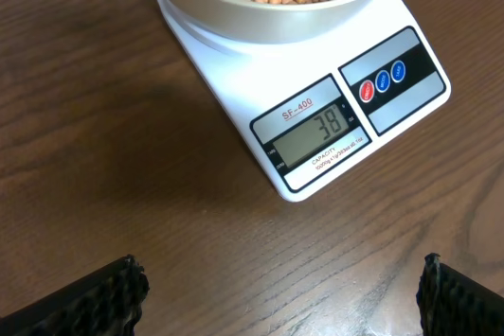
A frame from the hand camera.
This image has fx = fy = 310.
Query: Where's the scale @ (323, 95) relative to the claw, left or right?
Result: right
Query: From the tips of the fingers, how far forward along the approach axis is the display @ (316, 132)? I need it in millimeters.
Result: 126 millimeters
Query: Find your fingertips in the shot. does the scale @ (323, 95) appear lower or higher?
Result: higher
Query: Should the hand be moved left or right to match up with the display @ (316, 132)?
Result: right
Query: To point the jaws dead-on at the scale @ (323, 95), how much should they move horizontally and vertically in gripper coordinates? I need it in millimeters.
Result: right 27 millimeters, then up 27 millimeters
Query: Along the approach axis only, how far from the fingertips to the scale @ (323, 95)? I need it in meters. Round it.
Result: 0.14 meters
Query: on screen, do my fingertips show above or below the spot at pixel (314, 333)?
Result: above
